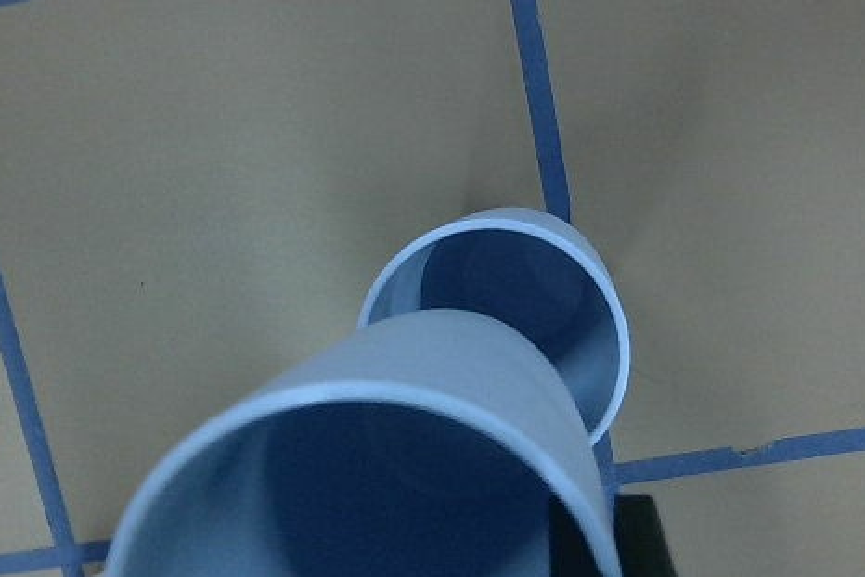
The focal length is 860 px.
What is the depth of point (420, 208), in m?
0.343
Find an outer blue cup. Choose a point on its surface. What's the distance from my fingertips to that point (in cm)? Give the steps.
Where the fingertips would meet: at (603, 554), depth ~ 16.0 cm
Outer blue cup: at (375, 488), depth ~ 20.7 cm
Ahead = object depth - fingertip depth = 20.7 - 16.0 = 4.7 cm
Right of the fingertips ~ -5.2 cm
Down from the fingertips ~ 0.2 cm
Straight-line distance = sqrt(ahead**2 + right**2 + down**2) = sqrt(4.7**2 + (-5.2)**2 + 0.2**2) = 7.0 cm
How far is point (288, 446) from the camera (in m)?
0.176
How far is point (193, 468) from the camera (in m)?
0.132
